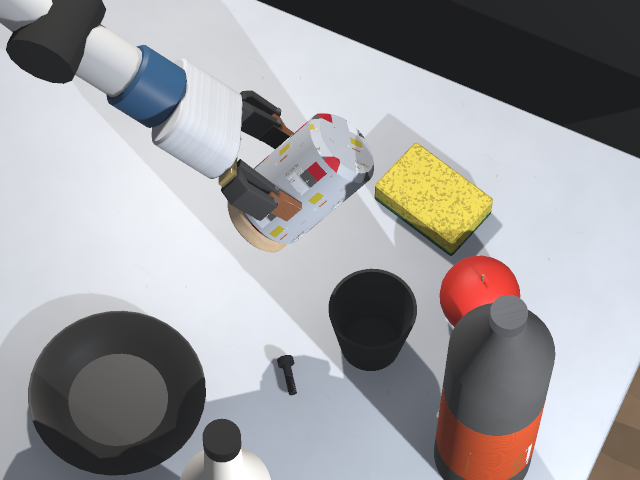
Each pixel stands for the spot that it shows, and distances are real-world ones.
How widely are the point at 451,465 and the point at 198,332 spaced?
276mm

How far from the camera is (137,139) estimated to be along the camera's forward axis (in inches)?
94.34

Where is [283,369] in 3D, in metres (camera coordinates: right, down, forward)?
(-0.033, 0.118, 2.284)

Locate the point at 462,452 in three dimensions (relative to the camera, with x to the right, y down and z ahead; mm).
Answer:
(123, 183, 2157)

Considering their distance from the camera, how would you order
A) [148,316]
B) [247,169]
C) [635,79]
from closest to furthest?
[247,169] < [148,316] < [635,79]

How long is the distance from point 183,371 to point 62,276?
155 mm

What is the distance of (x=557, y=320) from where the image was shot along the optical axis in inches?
91.24

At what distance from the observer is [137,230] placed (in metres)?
2.354

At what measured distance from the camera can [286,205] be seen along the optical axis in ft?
6.867

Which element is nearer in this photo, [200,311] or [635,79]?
[200,311]

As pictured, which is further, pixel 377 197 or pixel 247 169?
pixel 377 197

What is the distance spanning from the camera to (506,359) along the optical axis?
2006 mm

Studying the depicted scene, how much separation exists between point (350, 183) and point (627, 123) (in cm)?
65.1

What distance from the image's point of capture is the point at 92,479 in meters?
2.245

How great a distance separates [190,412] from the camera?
225.6 centimetres

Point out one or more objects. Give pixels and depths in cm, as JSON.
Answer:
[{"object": "bolt", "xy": [288, 373], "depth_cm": 227.9}, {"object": "jar", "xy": [309, 178], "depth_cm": 209.0}]

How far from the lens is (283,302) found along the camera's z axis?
91.45 inches

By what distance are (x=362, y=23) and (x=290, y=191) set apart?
666 mm
